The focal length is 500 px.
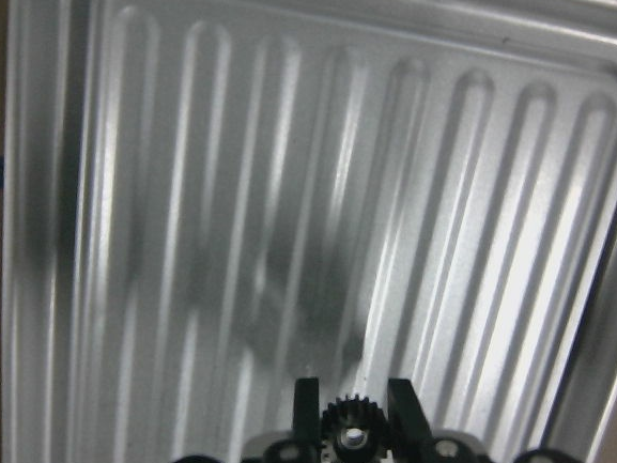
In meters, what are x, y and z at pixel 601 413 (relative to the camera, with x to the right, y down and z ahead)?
(0.103, 0.064, 0.173)

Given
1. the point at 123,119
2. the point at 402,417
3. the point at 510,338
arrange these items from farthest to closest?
the point at 510,338 → the point at 123,119 → the point at 402,417

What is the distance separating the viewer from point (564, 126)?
156 mm

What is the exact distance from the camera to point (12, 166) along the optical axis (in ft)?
0.461

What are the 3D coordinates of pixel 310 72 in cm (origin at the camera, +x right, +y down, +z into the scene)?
(0.1, -4.7, 14.8)

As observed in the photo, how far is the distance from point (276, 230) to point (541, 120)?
0.090m

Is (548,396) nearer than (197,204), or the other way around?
(197,204)

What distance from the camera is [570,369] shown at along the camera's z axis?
0.178m

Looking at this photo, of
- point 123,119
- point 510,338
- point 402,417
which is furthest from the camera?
point 510,338

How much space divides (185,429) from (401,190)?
0.367ft

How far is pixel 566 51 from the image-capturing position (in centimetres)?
15.0

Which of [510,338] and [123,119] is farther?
[510,338]

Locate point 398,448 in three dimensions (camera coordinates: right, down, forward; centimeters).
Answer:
(2.1, 5.0, 11.4)

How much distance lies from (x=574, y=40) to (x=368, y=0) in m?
0.064

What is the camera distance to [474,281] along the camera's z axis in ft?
0.549

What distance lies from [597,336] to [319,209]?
0.108m

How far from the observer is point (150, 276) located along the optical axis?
162 mm

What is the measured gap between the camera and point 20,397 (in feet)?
0.530

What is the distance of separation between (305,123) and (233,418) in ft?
0.345

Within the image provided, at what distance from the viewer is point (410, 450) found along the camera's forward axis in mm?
115

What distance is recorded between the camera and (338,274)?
0.539ft

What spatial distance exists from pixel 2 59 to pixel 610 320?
21.0 centimetres

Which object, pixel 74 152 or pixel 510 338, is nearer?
pixel 74 152
